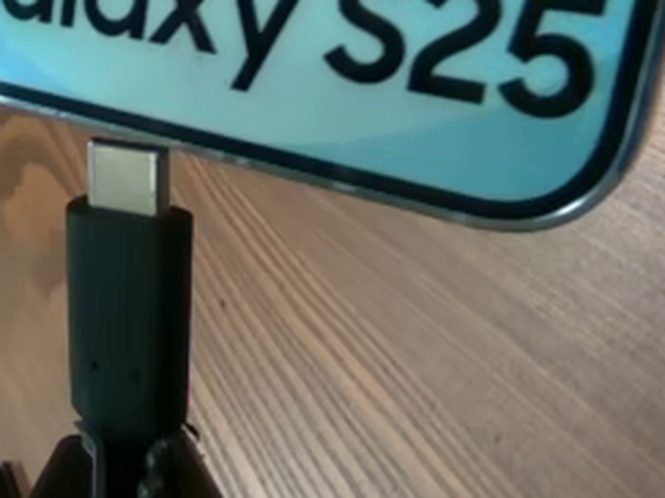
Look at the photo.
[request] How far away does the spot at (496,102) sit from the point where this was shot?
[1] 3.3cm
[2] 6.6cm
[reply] 2
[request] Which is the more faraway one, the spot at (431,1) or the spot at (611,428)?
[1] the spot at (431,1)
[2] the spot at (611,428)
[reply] 2
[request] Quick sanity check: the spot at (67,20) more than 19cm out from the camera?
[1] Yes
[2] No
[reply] 2
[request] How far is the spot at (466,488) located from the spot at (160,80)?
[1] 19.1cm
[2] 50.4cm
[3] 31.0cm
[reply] 3
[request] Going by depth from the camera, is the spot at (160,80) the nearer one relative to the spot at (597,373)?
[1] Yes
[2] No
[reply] 1
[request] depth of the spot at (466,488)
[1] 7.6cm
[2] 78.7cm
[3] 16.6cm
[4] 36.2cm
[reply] 4
